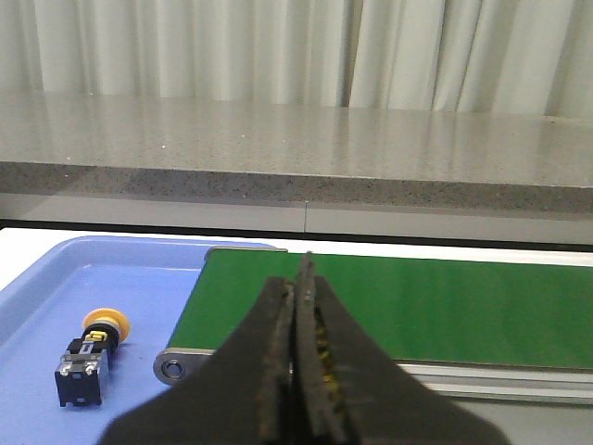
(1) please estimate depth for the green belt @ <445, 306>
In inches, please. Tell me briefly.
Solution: The green belt @ <445, 306> is at a depth of 14.6 in.
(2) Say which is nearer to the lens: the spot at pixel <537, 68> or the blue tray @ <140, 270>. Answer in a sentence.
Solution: For the spot at pixel <537, 68> versus the blue tray @ <140, 270>, closer to the camera is the blue tray @ <140, 270>.
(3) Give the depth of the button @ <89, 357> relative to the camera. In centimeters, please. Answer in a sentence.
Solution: In this image, the depth of the button @ <89, 357> is roughly 33.7 cm.
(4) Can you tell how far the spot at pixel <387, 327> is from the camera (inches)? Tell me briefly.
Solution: The depth of the spot at pixel <387, 327> is 13.5 in.
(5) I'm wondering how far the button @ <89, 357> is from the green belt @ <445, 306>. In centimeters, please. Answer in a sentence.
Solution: As the crow flies, the green belt @ <445, 306> to the button @ <89, 357> is 27.7 cm.
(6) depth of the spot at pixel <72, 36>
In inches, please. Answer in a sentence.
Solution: Relative to the camera, the spot at pixel <72, 36> sits at a depth of 46.0 in.
